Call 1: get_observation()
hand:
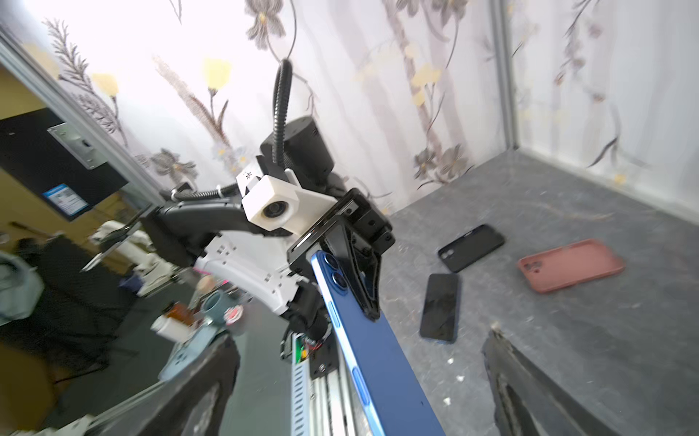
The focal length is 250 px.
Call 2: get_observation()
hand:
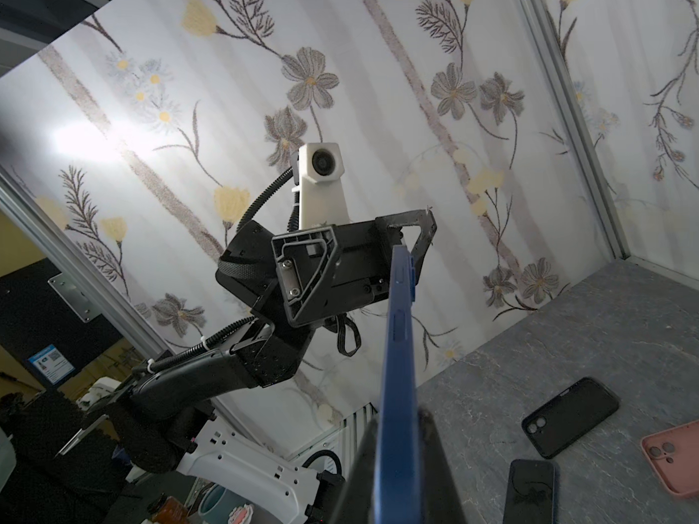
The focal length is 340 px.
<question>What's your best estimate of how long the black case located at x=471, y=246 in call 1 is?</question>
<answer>15.1 centimeters</answer>
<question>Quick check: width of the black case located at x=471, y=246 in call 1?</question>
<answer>7.5 centimeters</answer>
